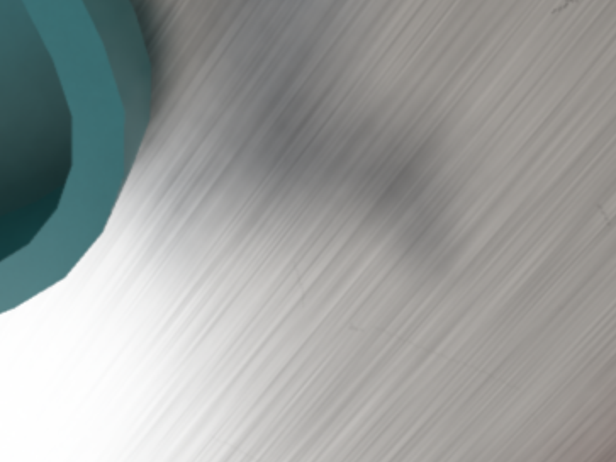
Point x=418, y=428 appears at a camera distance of 20 centimetres.
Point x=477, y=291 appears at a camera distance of 18 centimetres.
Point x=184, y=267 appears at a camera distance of 18 centimetres.
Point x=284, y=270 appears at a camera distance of 18 centimetres.
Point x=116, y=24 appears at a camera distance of 14 centimetres.
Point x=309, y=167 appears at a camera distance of 17 centimetres.
